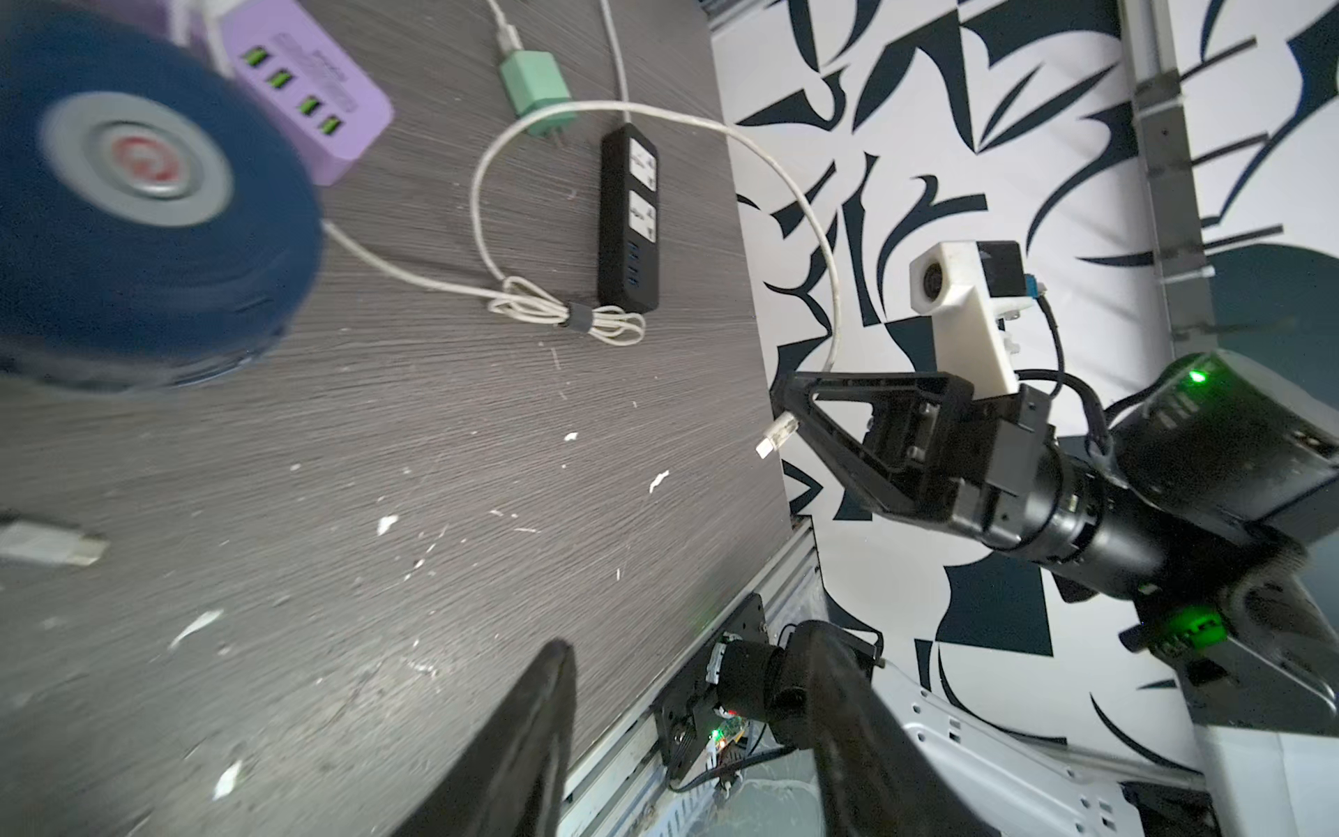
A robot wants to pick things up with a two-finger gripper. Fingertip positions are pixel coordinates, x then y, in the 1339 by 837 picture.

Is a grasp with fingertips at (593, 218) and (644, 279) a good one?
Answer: Yes

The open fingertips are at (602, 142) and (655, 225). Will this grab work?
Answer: No

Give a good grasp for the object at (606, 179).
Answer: [[589, 233], [646, 316]]

